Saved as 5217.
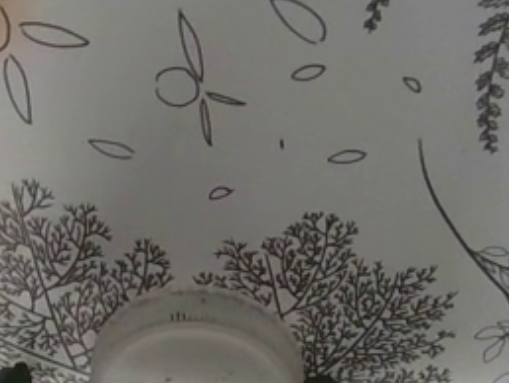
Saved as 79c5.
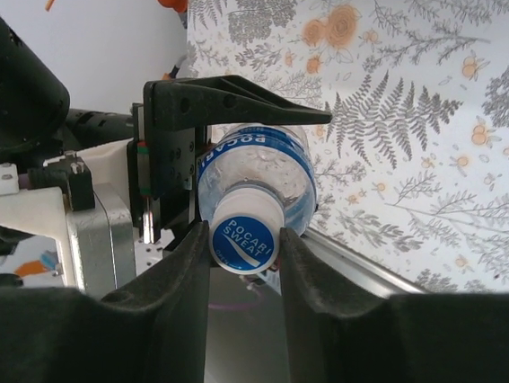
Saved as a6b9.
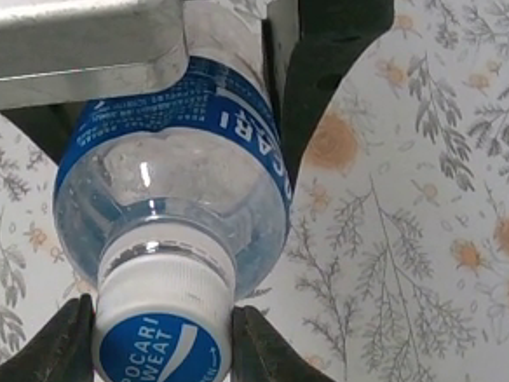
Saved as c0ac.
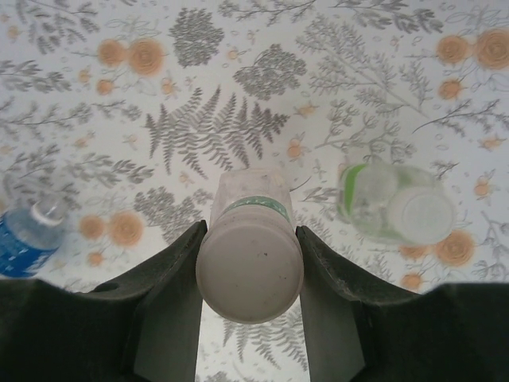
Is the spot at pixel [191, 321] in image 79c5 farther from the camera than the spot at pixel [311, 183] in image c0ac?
No
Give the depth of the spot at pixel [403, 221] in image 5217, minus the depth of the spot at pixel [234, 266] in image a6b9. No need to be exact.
-24 mm
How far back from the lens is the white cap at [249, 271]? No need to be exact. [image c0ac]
Around 119 mm
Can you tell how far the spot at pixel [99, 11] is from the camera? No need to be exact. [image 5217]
Around 118 mm
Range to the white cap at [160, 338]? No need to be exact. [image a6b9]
Around 132 mm
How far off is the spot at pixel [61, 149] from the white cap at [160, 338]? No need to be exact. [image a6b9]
Around 108 mm
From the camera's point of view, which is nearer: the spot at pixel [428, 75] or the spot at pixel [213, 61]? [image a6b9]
The spot at pixel [213, 61]
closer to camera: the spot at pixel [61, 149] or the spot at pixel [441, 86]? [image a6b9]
The spot at pixel [61, 149]
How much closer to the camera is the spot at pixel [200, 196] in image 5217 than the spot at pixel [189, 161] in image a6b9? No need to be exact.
32 mm
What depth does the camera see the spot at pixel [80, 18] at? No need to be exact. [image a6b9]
Around 102 mm
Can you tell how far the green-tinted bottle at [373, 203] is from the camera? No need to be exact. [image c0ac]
Around 219 mm
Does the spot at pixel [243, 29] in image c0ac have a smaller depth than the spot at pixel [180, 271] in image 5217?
No
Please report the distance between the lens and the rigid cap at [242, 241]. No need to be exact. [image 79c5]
Around 141 mm
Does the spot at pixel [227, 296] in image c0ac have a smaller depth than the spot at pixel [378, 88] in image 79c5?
Yes
